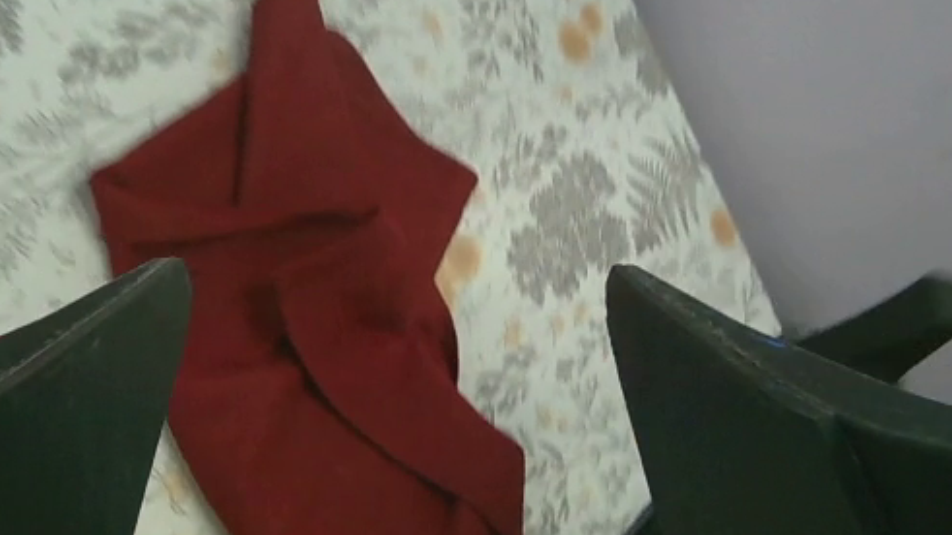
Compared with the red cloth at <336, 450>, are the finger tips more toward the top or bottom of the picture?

Top.

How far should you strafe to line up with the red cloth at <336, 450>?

Left: 3.4 centimeters.

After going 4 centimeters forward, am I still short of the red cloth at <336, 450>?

Yes.

